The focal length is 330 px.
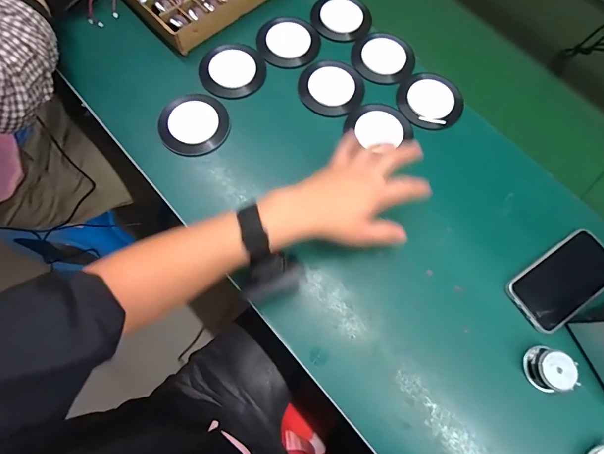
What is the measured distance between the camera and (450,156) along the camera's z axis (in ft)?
1.583

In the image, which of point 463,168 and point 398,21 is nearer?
point 463,168

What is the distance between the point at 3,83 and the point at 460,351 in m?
0.619

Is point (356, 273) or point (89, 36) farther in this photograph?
point (89, 36)

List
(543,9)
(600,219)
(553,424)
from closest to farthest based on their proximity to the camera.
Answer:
(553,424)
(600,219)
(543,9)

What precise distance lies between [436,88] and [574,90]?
0.265 metres

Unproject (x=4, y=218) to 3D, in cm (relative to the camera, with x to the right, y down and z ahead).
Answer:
(-55.1, -1.5, 62.0)

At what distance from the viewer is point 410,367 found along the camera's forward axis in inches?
15.72

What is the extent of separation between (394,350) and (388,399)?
55 millimetres

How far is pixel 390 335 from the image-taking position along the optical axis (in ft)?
1.344

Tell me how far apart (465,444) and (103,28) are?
0.770 m

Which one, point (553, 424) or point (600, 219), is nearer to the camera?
point (553, 424)

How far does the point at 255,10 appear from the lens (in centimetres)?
55.3

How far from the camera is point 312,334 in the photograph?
1.331ft

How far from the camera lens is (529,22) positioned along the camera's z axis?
0.777m

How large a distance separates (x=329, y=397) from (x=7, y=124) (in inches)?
20.22

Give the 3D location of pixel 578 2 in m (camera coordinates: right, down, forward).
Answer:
(0.579, -0.470, 0.701)

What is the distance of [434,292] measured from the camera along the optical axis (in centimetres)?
42.2

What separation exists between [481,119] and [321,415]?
0.582m

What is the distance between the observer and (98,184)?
63.1 cm

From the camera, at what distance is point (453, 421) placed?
38.4 cm

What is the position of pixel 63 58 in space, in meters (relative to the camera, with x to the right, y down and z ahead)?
(-0.368, -0.260, 0.516)

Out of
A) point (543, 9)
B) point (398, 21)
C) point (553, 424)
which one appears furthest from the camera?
point (543, 9)
